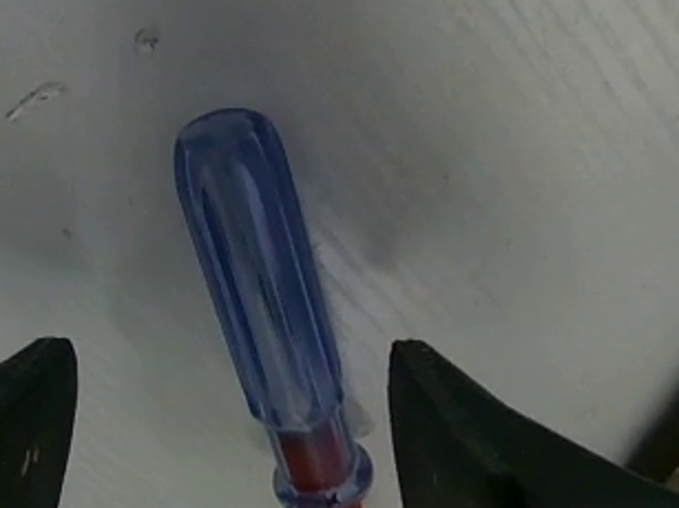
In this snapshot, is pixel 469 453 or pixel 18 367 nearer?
pixel 469 453

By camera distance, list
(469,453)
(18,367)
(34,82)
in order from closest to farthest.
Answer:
1. (469,453)
2. (18,367)
3. (34,82)

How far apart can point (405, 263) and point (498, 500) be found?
0.292ft

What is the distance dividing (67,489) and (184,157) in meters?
0.088

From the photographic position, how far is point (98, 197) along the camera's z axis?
15.5 cm

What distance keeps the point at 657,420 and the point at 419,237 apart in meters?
0.071

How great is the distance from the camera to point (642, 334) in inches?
7.09

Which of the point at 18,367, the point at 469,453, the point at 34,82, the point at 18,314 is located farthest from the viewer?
the point at 18,314

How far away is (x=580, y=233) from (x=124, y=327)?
0.294ft

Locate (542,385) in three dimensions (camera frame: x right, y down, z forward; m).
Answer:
(0.042, 0.027, 0.184)

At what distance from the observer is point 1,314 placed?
0.164m

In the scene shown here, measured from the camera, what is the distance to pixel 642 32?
150 millimetres

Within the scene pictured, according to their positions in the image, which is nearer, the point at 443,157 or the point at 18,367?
the point at 18,367

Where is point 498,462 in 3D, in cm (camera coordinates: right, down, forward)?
(1.6, 2.1, 9.0)

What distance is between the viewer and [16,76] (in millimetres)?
143

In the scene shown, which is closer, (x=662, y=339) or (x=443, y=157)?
(x=443, y=157)

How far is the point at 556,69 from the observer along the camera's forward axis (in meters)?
0.152

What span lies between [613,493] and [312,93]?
0.089 metres

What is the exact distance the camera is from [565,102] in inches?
6.09

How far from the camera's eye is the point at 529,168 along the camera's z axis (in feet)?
0.525

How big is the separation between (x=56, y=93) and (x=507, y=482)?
102mm

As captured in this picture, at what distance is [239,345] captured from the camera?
0.156 meters

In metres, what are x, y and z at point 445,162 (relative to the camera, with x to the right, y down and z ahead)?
(0.019, -0.016, 0.158)
